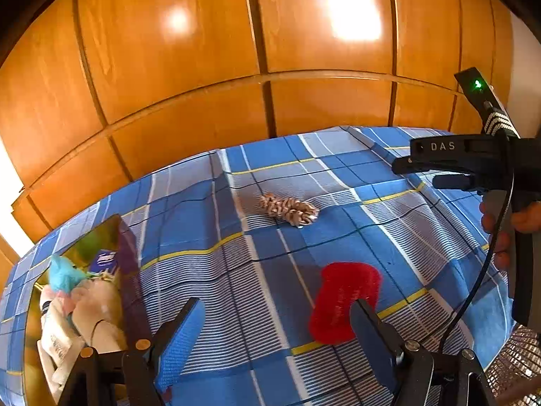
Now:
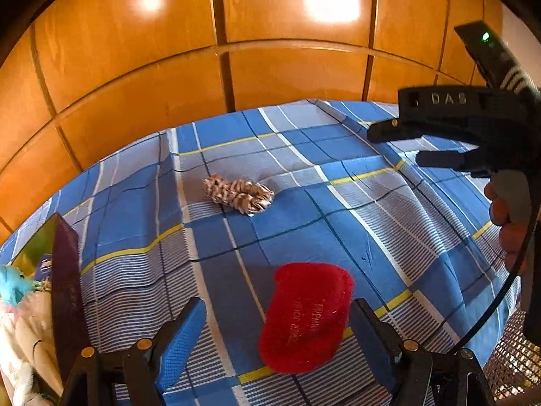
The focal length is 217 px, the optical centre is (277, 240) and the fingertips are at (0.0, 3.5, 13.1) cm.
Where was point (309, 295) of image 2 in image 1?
[349, 286]
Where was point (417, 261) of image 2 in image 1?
[432, 266]
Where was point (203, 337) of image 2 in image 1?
[262, 319]
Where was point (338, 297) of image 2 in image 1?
[370, 288]
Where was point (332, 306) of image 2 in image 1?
[366, 294]
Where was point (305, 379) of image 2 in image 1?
[344, 351]
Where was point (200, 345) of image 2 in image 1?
[259, 325]
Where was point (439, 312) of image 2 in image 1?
[450, 306]
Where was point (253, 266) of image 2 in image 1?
[303, 266]
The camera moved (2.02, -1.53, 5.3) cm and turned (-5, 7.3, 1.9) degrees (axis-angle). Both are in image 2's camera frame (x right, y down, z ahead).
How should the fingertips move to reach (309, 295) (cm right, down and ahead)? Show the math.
In image 1: (349, 286)
Lens distortion: small
Corrected for the turn = (349, 286) rotated by (5, -7.3, -1.9) degrees = (320, 263)
Parallax in y = 263 − 295 = -32 px
Pixels from centre = 263 − 240 = 23 px
Depth = (focal length × move down − pixels from centre × move ahead) / parallax = (217 × (-1.53) − 23 × 5.3) / (-32) = (-332.01 − 121.9) / (-32) = -453.91 / (-32) = 14.2 cm
Right of the camera ≈ 2.2 cm
Down from the camera ≈ 3.8 cm
Offset = (right, down, depth) − fingertips = (2.2, 3.8, 14.2) − (0.0, 3.5, 13.1) = (2.2, 0.3, 1.1) cm
Would the fingertips close on that exact spot? maybe
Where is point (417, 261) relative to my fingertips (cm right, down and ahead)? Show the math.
In image 1: (432, 266)
Lens distortion: too large to triangulate
Depth ≈ 18.0 cm
Right of the camera ≈ 13.7 cm
Down from the camera ≈ 2.1 cm
Offset = (right, down, depth) − fingertips = (13.7, 2.1, 18.0) − (0.0, 3.5, 13.1) = (13.7, -1.4, 4.9) cm
Would the fingertips close on that exact spot? no
